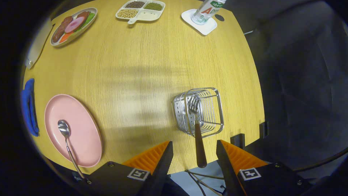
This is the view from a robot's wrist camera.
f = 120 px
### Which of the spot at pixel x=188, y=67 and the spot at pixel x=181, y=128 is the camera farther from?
the spot at pixel x=188, y=67

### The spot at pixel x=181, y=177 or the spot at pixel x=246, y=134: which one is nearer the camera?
the spot at pixel x=246, y=134

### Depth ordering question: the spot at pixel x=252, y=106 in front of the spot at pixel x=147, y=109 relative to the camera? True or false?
false

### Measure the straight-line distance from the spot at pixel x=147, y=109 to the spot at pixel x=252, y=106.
38.7 centimetres

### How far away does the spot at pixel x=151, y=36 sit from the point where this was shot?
31.6 centimetres

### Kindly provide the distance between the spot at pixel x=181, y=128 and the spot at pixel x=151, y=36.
31.4 centimetres

